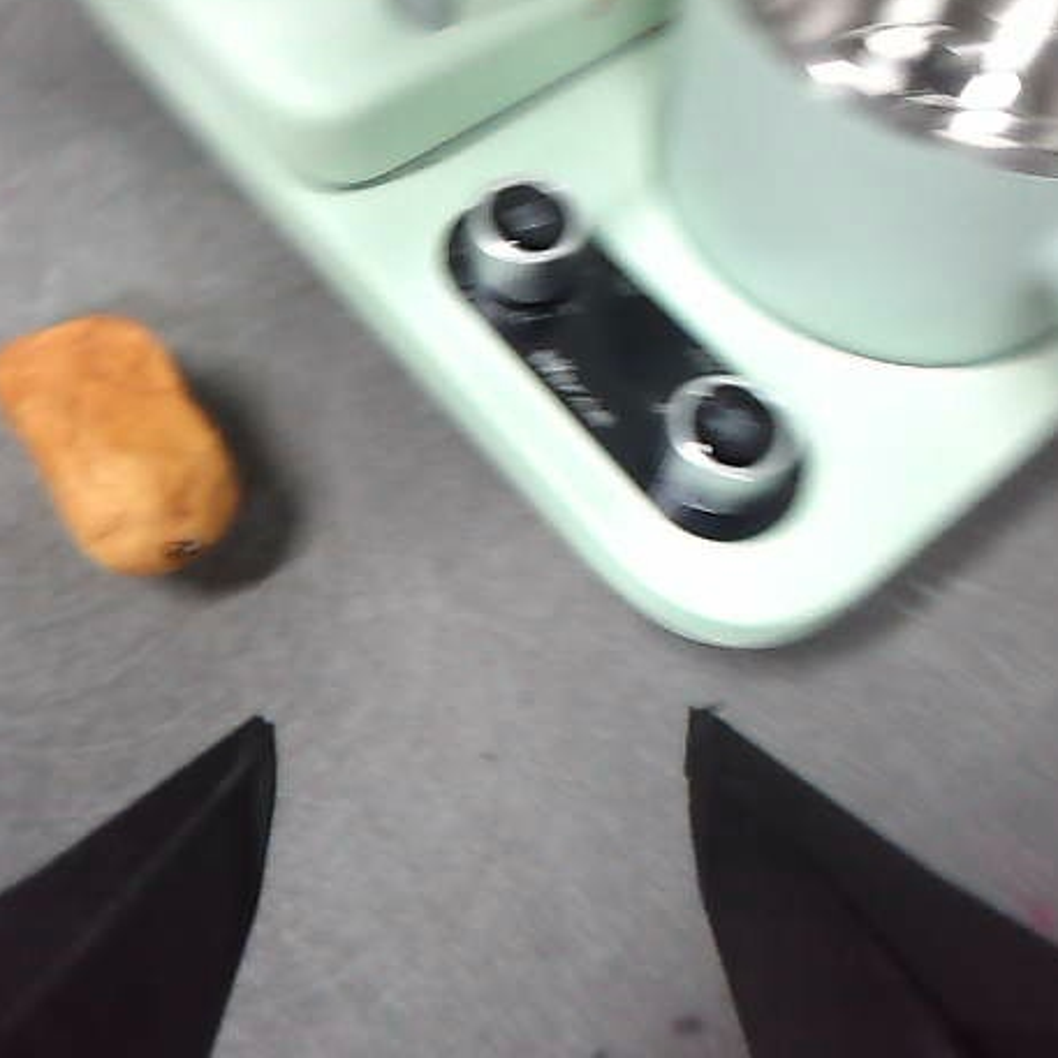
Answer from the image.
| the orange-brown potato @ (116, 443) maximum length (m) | 0.082 |
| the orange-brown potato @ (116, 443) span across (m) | 0.048 |
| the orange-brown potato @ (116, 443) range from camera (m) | 0.289 |
